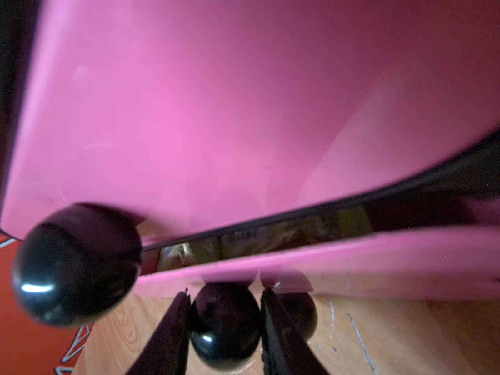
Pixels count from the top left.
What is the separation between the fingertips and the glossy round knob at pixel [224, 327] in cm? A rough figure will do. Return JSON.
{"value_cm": 2}

